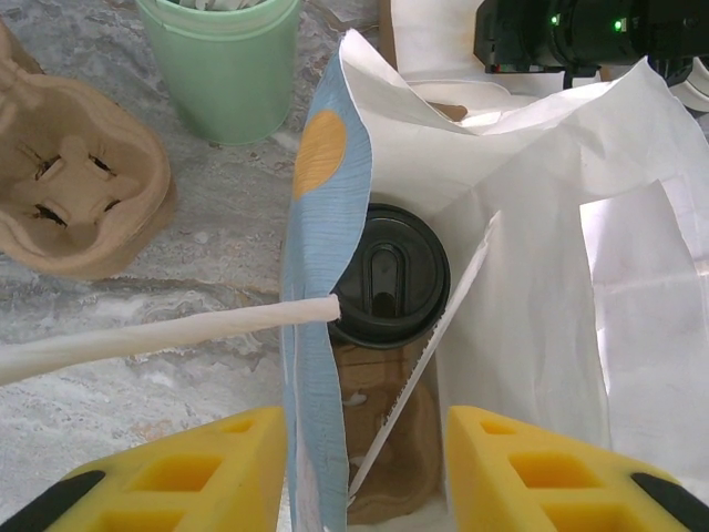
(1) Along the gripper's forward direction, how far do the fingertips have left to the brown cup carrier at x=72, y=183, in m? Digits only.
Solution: 0.211
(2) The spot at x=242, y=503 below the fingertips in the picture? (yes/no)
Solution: yes
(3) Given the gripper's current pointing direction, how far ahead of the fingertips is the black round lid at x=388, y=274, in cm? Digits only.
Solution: 15.6
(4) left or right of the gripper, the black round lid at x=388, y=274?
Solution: right
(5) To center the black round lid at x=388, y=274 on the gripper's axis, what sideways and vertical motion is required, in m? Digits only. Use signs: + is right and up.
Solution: [0.013, -0.041]
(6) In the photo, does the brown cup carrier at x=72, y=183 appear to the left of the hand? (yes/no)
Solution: yes
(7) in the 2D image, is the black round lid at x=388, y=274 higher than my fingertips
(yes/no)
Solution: yes
